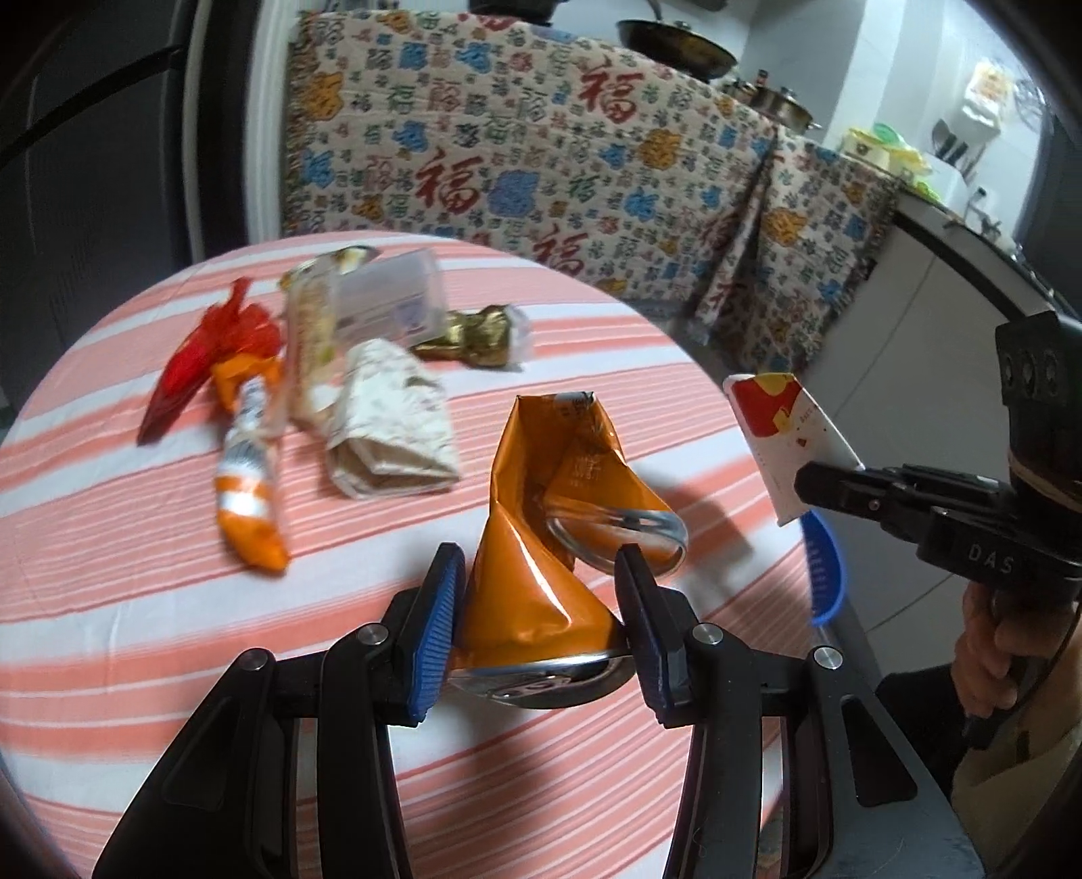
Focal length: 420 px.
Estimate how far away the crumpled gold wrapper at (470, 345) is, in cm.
30.7
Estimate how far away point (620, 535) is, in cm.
10.7
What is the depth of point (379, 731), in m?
0.05
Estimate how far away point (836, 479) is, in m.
0.14
